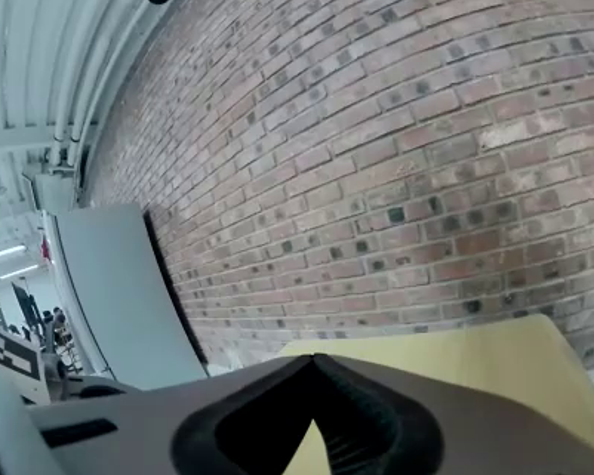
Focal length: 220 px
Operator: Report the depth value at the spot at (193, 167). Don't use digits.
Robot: ninety-six centimetres
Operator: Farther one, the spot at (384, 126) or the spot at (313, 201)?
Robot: the spot at (313, 201)
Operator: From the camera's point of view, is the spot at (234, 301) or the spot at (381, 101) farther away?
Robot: the spot at (234, 301)
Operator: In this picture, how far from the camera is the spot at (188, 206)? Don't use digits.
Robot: one hundred three centimetres
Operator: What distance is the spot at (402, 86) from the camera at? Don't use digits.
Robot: forty-seven centimetres
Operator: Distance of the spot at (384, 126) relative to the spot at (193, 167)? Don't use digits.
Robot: eighty-two centimetres
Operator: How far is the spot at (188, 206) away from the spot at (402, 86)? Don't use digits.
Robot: one hundred centimetres
